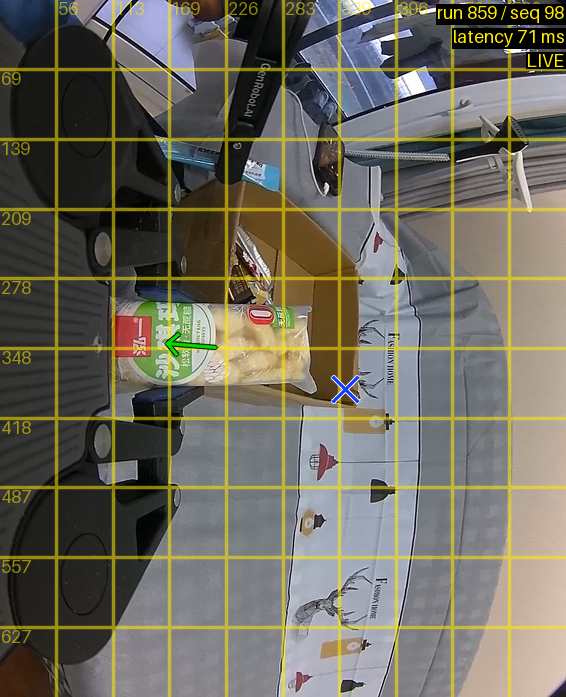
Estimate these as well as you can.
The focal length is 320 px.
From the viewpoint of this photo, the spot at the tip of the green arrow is 0.11 m away.
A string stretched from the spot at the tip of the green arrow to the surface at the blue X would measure 0.51 m.
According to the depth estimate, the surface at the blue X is 0.58 m from the camera.
